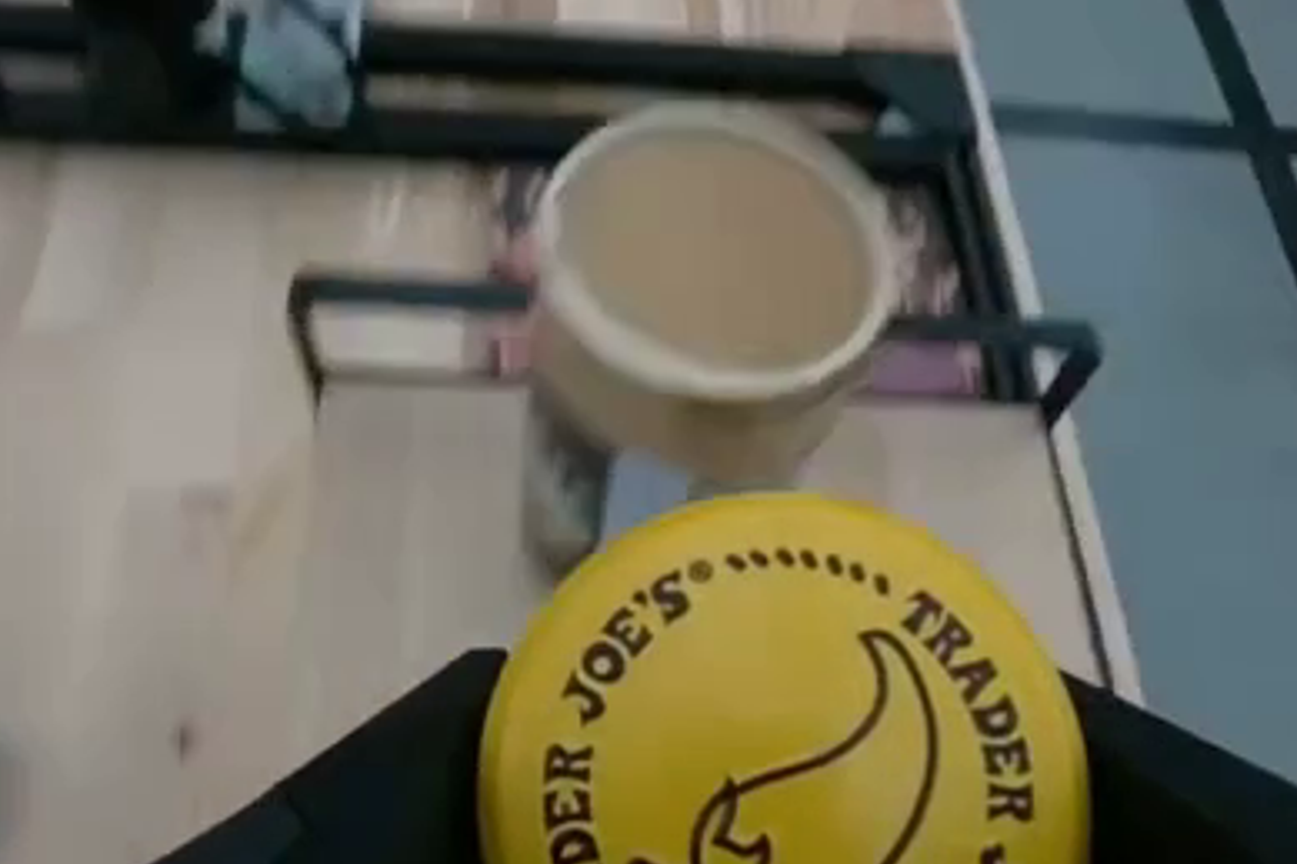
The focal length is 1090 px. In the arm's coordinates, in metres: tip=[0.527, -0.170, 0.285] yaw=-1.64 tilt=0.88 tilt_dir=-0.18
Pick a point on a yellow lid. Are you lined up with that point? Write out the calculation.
Yellow lid: at (788, 798)
Where the gripper would land if it went straight down: (769, 707)
Error right in the image ≈ -0.005 m
Error up in the image ≈ -0.016 m
Image right, in the arm's axes = (cos(yaw), sin(yaw)) = (cos(-1.64), sin(-1.64)) = (-0.069, -0.998)
Image up, in the arm's axes = (-sin(yaw), cos(yaw)) = (0.998, -0.069)
Move = error right × image right + error up × image up = -0.005 × (-0.069, -0.998) + (-0.016) × (0.998, -0.069) = (-0.016, 0.006) m
Goal = tip + move = (0.527, -0.170) + (-0.016, 0.006) = (0.511, -0.164) m
Distance to move = √((-0.016)² + 0.006²) = 0.017 m
Lined up (within 0.02 m)? 0.017 < 0.02, so yes
